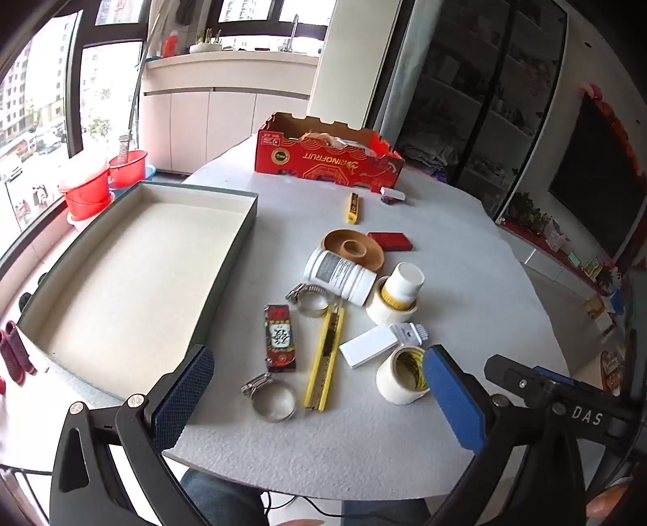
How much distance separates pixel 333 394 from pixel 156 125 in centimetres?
169.2

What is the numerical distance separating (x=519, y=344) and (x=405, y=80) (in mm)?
1013

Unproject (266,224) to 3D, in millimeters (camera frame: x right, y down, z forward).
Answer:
(-64, -65, 304)

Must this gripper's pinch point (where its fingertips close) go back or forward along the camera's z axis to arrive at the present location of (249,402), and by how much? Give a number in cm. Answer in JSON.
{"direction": "forward", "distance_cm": 2.9}

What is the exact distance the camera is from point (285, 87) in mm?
940

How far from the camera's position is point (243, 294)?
0.225 meters

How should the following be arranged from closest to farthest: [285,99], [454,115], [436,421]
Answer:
[436,421], [285,99], [454,115]

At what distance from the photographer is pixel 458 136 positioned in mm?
1131

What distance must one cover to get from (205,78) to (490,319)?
1.518 meters

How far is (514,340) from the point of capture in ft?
0.764

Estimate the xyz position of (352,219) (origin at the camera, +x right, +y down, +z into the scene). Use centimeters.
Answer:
(5.0, -8.0, 34.1)

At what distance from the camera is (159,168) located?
1.275 m

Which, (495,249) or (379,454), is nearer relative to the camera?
(379,454)

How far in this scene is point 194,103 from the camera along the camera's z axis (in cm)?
99.6

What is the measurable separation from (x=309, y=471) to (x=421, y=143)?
4.691 ft

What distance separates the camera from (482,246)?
42.4 centimetres

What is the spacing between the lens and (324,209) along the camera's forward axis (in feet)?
1.179

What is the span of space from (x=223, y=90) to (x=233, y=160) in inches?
38.00

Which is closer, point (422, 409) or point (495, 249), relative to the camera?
point (422, 409)

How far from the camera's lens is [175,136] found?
1127 mm

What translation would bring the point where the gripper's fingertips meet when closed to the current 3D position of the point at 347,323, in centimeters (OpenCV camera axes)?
(2.8, 0.9, 9.5)

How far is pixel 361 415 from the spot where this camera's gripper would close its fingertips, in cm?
9.0

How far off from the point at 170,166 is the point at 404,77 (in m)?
1.401

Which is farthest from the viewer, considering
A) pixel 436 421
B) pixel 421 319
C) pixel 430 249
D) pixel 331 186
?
pixel 331 186

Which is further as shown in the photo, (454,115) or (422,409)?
(454,115)

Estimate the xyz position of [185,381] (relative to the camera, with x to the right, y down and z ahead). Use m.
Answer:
(-0.049, 0.039, 0.078)

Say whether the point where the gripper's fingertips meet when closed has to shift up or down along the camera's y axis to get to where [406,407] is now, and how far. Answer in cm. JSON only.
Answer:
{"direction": "down", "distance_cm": 7.6}
